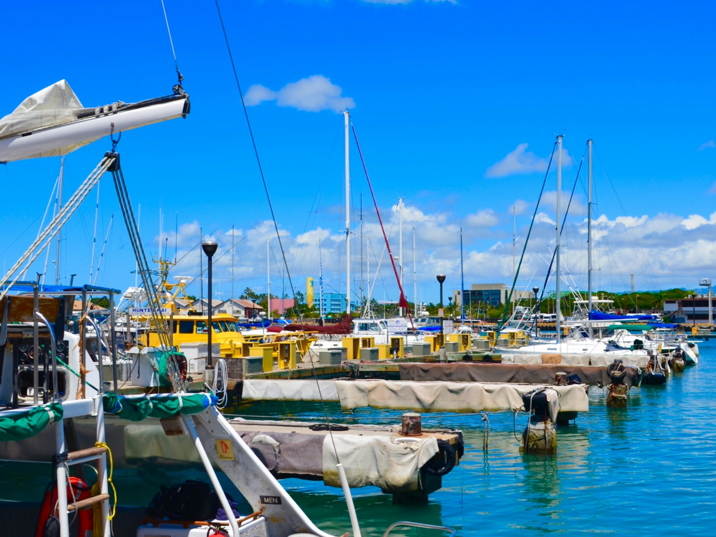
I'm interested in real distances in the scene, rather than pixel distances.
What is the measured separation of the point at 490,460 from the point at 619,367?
1566 centimetres

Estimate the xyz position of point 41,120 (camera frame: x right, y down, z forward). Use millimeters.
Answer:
(-3179, -1487, 7671)

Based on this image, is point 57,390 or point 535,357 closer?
point 57,390

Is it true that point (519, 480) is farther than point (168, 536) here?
Yes

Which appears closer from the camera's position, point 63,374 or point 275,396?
point 63,374

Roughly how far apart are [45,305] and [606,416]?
24662 millimetres

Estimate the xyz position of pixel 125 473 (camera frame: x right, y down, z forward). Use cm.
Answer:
(-276, 243, 913)

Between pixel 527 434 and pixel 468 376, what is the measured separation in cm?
1121

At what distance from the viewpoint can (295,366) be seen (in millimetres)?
33584

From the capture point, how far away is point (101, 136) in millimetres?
7547

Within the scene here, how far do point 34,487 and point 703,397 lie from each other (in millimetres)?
32748

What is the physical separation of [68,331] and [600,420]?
22.6 meters

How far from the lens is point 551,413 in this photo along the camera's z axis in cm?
2104

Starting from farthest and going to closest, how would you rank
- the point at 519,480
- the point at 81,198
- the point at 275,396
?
the point at 275,396 → the point at 519,480 → the point at 81,198

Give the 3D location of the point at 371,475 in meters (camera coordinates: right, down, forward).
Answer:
(0.24, 3.64, 13.64)

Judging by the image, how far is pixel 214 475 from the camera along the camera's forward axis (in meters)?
8.56

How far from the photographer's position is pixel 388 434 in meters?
14.2

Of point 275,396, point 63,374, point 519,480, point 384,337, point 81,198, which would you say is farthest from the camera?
point 384,337

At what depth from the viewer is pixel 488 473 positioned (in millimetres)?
17919

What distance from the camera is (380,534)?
12656 millimetres

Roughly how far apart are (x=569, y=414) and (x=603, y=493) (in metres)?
8.75

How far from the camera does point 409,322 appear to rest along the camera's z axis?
62704mm

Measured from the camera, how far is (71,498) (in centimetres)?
719
